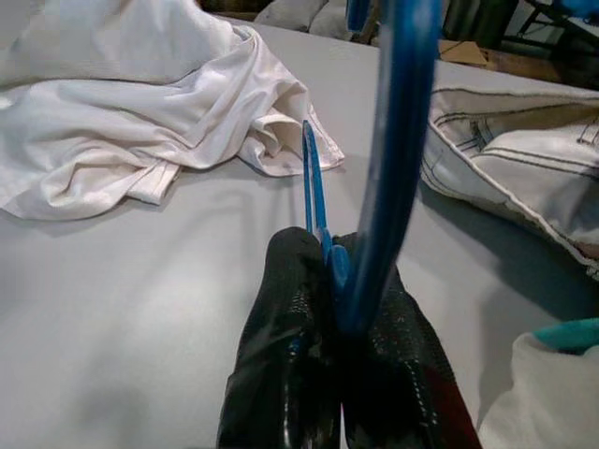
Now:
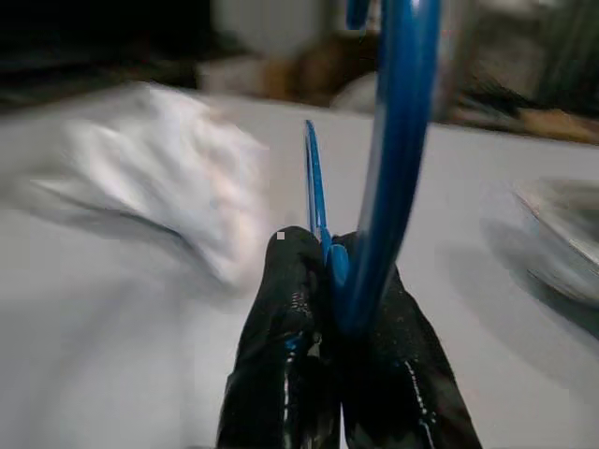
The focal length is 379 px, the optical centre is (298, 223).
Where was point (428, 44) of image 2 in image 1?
on the gripper
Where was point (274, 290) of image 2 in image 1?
on the gripper
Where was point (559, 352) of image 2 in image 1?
[431, 243]
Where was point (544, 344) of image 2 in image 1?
[419, 238]
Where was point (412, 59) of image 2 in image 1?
on the gripper
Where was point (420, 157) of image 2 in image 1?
on the gripper
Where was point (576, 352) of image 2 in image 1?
[445, 243]
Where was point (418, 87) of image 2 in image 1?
on the gripper
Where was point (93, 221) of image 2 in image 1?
out of view
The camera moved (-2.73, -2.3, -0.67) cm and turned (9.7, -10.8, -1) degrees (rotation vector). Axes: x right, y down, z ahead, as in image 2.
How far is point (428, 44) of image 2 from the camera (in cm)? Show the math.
Same point in image 1: it moves with the camera, so can't triangulate
Depth by eye ≈ 4.7 cm
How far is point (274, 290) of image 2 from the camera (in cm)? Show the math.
Same point in image 1: it moves with the camera, so can't triangulate
Depth by eye ≈ 6.8 cm
